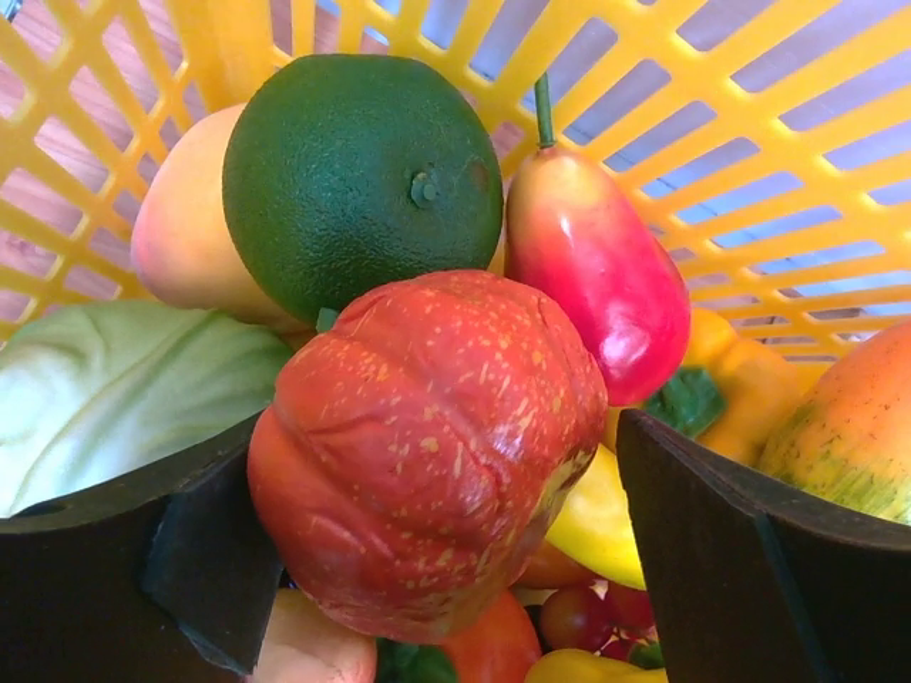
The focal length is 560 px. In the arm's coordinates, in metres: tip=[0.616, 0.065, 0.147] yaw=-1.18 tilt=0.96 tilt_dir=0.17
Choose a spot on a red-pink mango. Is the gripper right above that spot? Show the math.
Red-pink mango: at (598, 271)
Where the gripper would land: (461, 415)
Gap right in the picture ~ 0.033 m
Gap up in the picture ~ 0.039 m
Picture right, in the arm's axes = (cos(yaw), sin(yaw)) = (cos(-1.18), sin(-1.18)) = (0.381, -0.925)
Picture up, in the arm's axes = (-sin(yaw), cos(yaw)) = (0.925, 0.381)
Move = gap right * picture right + gap up * picture up = 0.033 * (0.381, -0.925) + 0.039 * (0.925, 0.381) = (0.049, -0.016) m
Goal = tip + move = (0.616, 0.065) + (0.049, -0.016) = (0.665, 0.049) m
Distance to move = sqrt(0.049**2 + (-0.016)**2) = 0.052 m
Lined up (within 0.02 m)? 0.052 >= 0.02, so no
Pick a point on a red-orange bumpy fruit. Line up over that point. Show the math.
Red-orange bumpy fruit: at (427, 441)
Where the gripper would land: (461, 415)
Gap right in the picture ~ -0.023 m
Gap up in the picture ~ 0.000 m
Picture right, in the arm's axes = (cos(yaw), sin(yaw)) = (cos(-1.18), sin(-1.18)) = (0.381, -0.925)
Picture up, in the arm's axes = (-sin(yaw), cos(yaw)) = (0.925, 0.381)
Move = gap right * picture right + gap up * picture up = -0.023 * (0.381, -0.925) + 0.000 * (0.925, 0.381) = (-0.009, 0.021) m
Goal = tip + move = (0.616, 0.065) + (-0.009, 0.021) = (0.607, 0.086) m
Distance to move = sqrt((-0.009)**2 + 0.021**2) = 0.023 m
Lined up before the move (within 0.02 m)? 0.023 >= 0.02, so no
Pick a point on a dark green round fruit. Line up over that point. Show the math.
Dark green round fruit: at (363, 178)
Where the gripper would land: (461, 415)
Gap right in the picture ~ -0.030 m
Gap up in the picture ~ 0.052 m
Picture right, in the arm's axes = (cos(yaw), sin(yaw)) = (cos(-1.18), sin(-1.18)) = (0.381, -0.925)
Picture up, in the arm's axes = (-sin(yaw), cos(yaw)) = (0.925, 0.381)
Move = gap right * picture right + gap up * picture up = -0.030 * (0.381, -0.925) + 0.052 * (0.925, 0.381) = (0.037, 0.048) m
Goal = tip + move = (0.616, 0.065) + (0.037, 0.048) = (0.653, 0.113) m
Distance to move = sqrt(0.037**2 + 0.048**2) = 0.061 m
Lined up before the move (within 0.02 m)? 0.061 >= 0.02, so no
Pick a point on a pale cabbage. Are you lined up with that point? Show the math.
Pale cabbage: at (128, 399)
Where the gripper would land: (461, 415)
Gap right in the picture ~ -0.077 m
Gap up in the picture ~ 0.004 m
Picture right, in the arm's axes = (cos(yaw), sin(yaw)) = (cos(-1.18), sin(-1.18)) = (0.381, -0.925)
Picture up, in the arm's axes = (-sin(yaw), cos(yaw)) = (0.925, 0.381)
Move = gap right * picture right + gap up * picture up = -0.077 * (0.381, -0.925) + 0.004 * (0.925, 0.381) = (-0.026, 0.073) m
Goal = tip + move = (0.616, 0.065) + (-0.026, 0.073) = (0.590, 0.138) m
Distance to move = sqrt((-0.026)**2 + 0.073**2) = 0.077 m
Lined up (within 0.02 m)? 0.077 >= 0.02, so no
